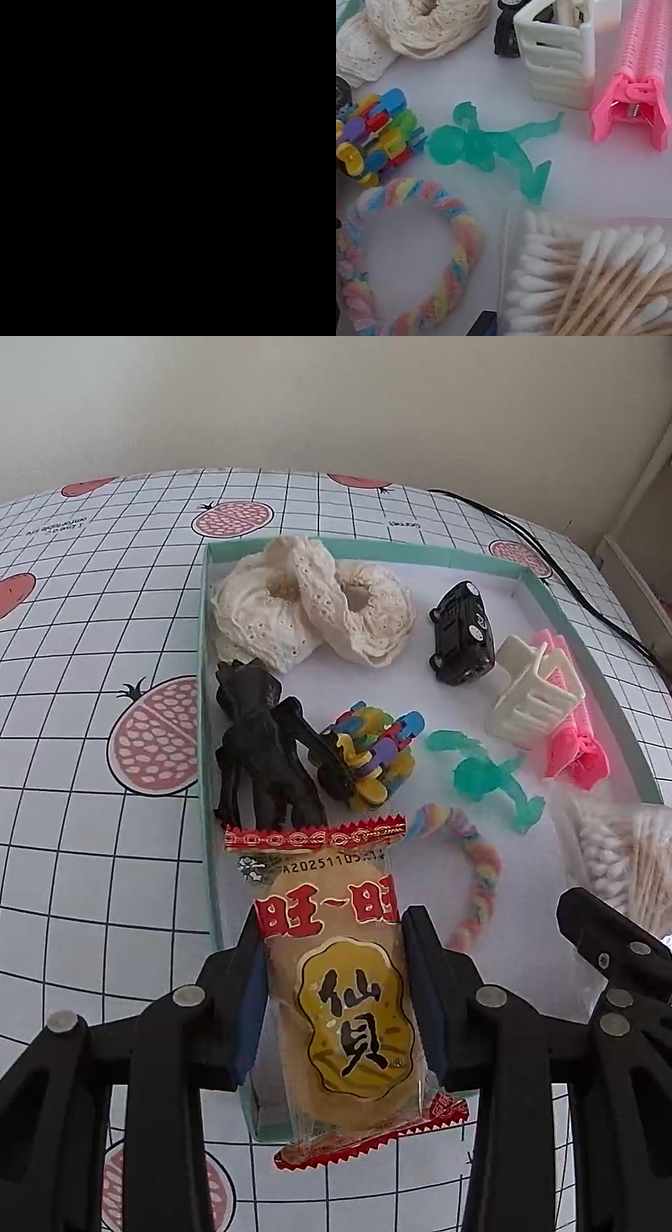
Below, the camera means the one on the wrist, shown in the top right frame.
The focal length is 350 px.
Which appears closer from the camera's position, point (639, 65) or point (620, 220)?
point (620, 220)

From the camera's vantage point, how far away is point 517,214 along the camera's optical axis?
13.4 cm

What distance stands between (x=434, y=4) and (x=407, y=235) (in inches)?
5.68

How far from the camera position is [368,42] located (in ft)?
0.646

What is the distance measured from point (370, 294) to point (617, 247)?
0.107m

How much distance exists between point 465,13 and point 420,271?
14.2 centimetres

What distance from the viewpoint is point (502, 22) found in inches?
6.52

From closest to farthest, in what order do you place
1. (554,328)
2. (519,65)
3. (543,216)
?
(554,328) → (543,216) → (519,65)

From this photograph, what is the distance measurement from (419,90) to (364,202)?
7.9 centimetres

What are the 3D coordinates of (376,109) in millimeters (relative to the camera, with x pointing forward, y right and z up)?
(145, -57, 26)

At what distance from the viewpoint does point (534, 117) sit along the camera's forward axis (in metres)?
0.162

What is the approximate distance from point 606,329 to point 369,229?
119mm

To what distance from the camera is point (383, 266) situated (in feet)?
0.484

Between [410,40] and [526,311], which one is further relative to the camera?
[410,40]

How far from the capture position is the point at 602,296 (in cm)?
9.4

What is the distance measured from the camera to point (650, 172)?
0.440 ft

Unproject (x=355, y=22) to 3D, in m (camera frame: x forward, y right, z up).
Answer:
(0.206, -0.104, 0.097)

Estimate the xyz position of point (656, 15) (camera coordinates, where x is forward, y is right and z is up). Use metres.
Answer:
(0.149, 0.068, 0.077)

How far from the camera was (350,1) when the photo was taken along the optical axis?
0.778ft

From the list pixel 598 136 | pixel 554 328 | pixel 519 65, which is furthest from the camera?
pixel 519 65

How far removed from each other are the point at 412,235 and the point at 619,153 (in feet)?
0.316

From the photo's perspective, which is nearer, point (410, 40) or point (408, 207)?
point (408, 207)

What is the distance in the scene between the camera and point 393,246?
0.151 meters
